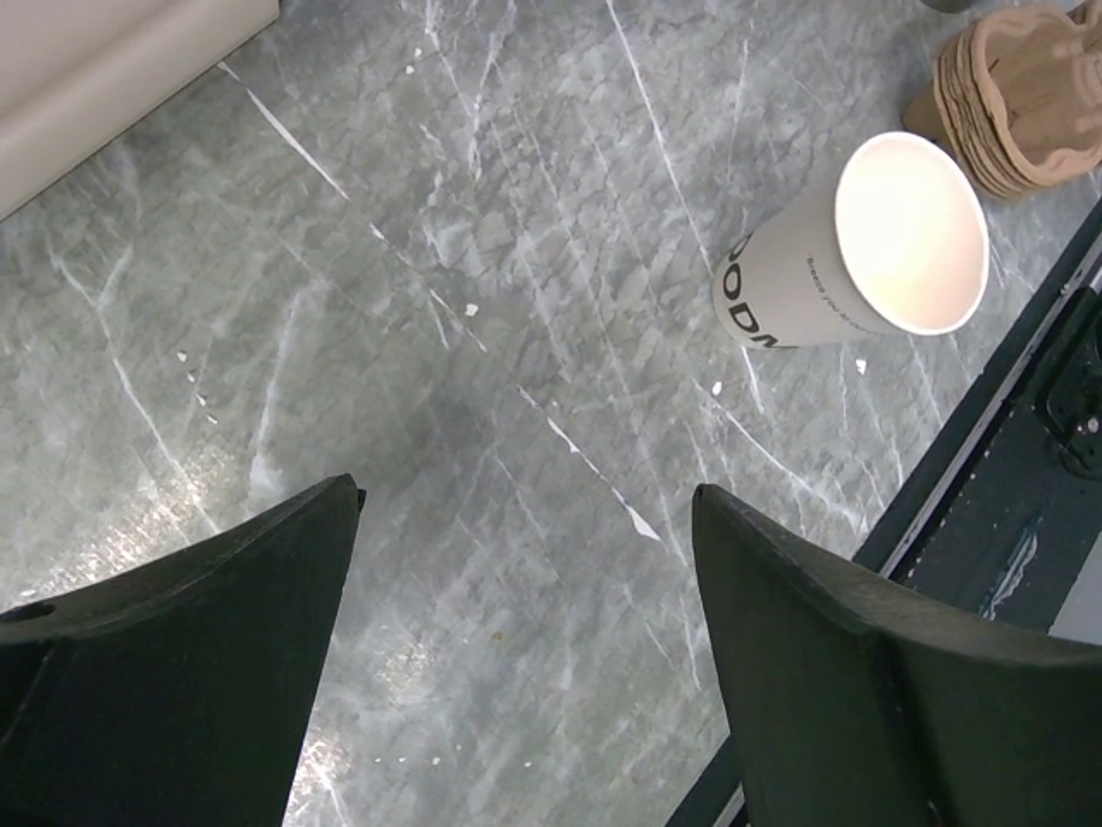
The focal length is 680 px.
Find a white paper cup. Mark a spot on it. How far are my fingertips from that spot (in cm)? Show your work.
Where the fingertips would meet: pixel (521, 498), depth ~ 14.9 cm
White paper cup: pixel (879, 250), depth ~ 30.9 cm
Forward = object depth - fingertip depth = 30.9 - 14.9 = 16.0 cm
Right of the fingertips ~ 15.8 cm
Down from the fingertips ~ -9.5 cm
Distance = sqrt(forward**2 + right**2 + down**2) = sqrt(16.0**2 + 15.8**2 + (-9.5)**2) = 24.4 cm
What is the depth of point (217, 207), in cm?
29.2
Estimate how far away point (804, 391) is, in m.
0.394
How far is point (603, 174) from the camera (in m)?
0.360
